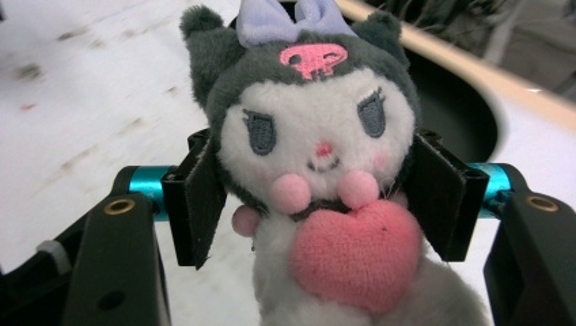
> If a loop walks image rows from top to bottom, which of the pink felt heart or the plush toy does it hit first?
the plush toy
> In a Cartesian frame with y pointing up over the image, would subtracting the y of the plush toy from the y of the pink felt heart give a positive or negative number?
negative
